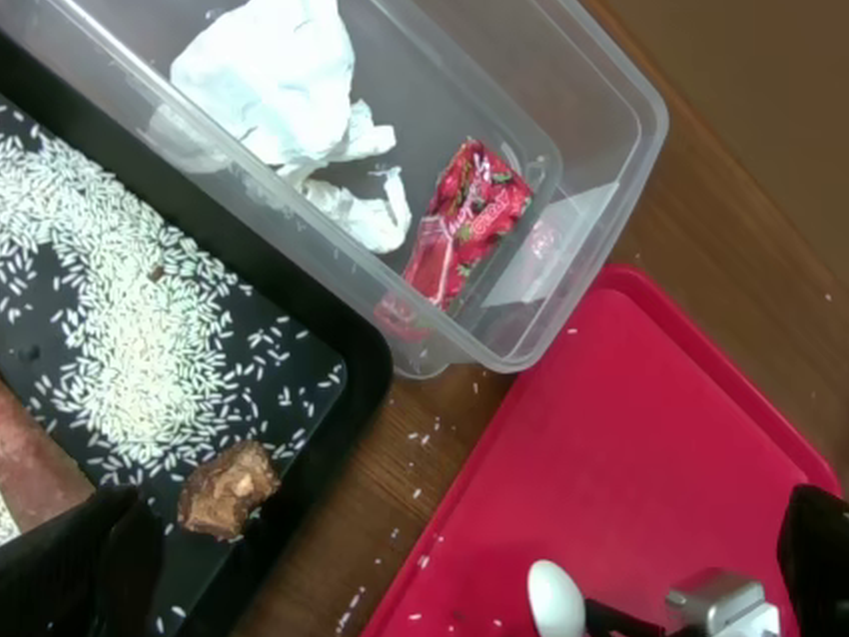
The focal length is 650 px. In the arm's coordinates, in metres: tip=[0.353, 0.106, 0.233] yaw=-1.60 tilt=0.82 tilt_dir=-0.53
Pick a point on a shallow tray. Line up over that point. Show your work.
Shallow tray: pixel (306, 392)
Going straight down, the gripper lands at: (234, 469)
Error right in the image: about 0.035 m
Error up in the image: about 0.038 m
Image right, in the arm's axes = (cos(yaw), sin(yaw)) = (cos(-1.60), sin(-1.60)) = (-0.029, -1.000)
Image up, in the arm's axes = (-sin(yaw), cos(yaw)) = (1.000, -0.029)
Move = error right * image right + error up * image up = 0.035 * (-0.029, -1.000) + 0.038 * (1.000, -0.029) = (0.037, -0.036) m
New position = tip + move = (0.353, 0.106) + (0.037, -0.036) = (0.390, 0.070) m
Distance to move = sqrt(0.037^2 + (-0.036)^2) = 0.052 m
Lined up already (within 0.02 m)? 0.052 >= 0.02, so no
